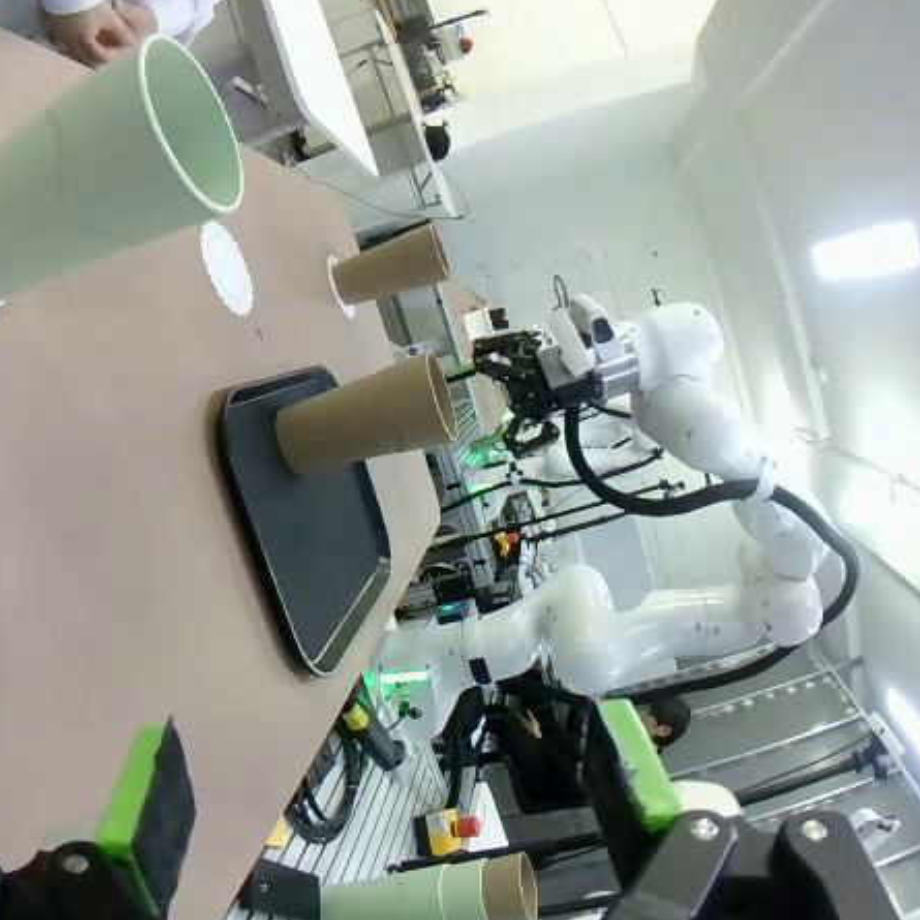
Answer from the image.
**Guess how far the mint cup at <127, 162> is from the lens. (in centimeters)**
Looks like 25.8 centimeters.

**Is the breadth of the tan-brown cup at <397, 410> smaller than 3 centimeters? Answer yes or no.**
No.

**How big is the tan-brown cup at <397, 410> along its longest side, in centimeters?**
I'd put the tan-brown cup at <397, 410> at 16.5 centimeters.

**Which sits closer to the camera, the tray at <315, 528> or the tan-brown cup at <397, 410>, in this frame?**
The nearer one is the tan-brown cup.

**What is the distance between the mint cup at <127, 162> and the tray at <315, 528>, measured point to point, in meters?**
Close to 0.548 meters.

